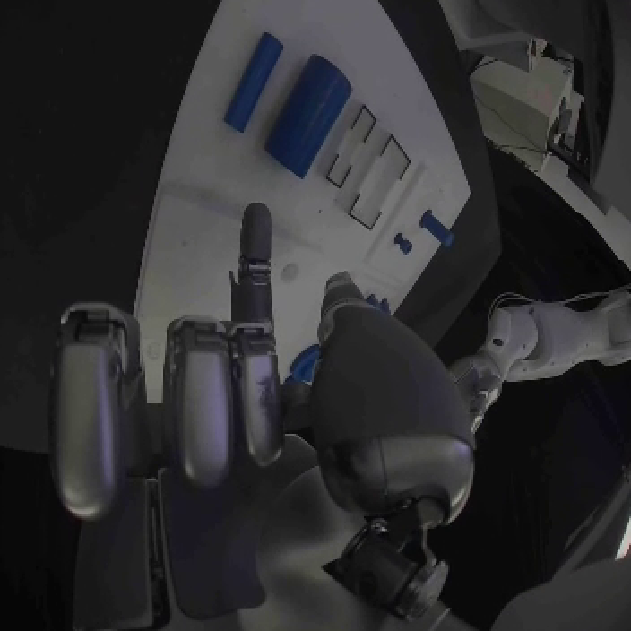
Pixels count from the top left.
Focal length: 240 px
Question: What's the depth to the cylinders?
Answer: ~5.2 inches.

Question: How long is the cylinders from one end to the other?
Answer: ~2.4 inches.

